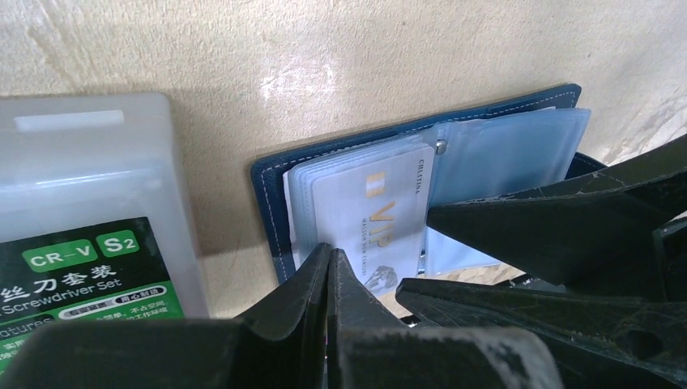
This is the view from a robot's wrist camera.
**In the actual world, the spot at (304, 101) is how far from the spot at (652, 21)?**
17.6 cm

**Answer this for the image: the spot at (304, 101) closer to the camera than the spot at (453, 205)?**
yep

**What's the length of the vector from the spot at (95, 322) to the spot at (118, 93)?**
8.6 cm

